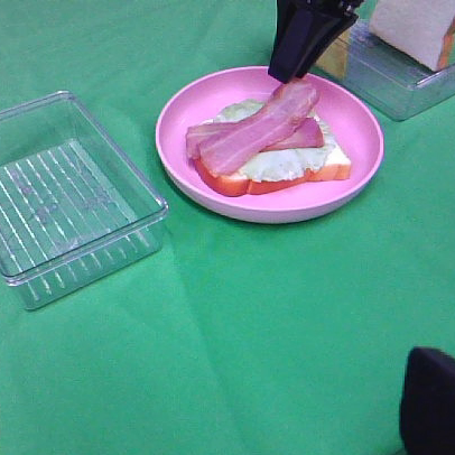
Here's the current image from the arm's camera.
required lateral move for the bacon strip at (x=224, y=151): right
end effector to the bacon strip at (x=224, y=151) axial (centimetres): 39
